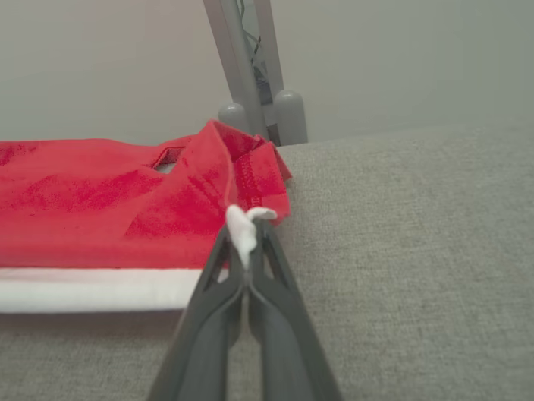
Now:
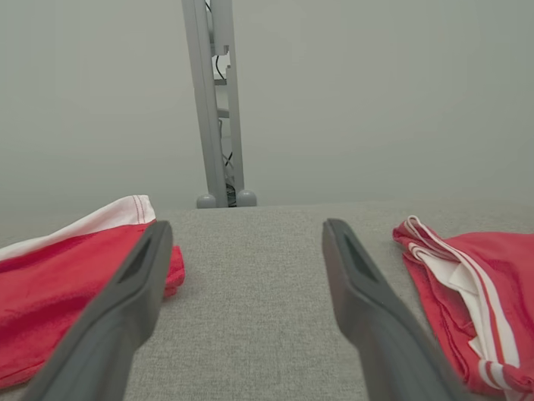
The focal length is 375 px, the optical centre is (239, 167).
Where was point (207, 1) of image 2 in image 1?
out of view
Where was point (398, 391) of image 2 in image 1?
on the gripper
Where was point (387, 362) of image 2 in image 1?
on the gripper
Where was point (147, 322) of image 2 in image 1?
on the gripper
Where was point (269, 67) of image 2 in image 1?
out of view
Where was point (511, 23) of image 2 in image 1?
out of view
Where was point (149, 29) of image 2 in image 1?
out of view
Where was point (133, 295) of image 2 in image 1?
on the gripper
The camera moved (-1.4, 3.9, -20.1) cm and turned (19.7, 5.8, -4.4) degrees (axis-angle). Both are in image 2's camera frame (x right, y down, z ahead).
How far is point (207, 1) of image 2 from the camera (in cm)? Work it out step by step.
Same point in image 1: out of view, so can't triangulate
Depth: about 58.9 cm
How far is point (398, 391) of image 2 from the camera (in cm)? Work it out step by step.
Same point in image 1: it moves with the camera, so can't triangulate
Depth: about 6.0 cm
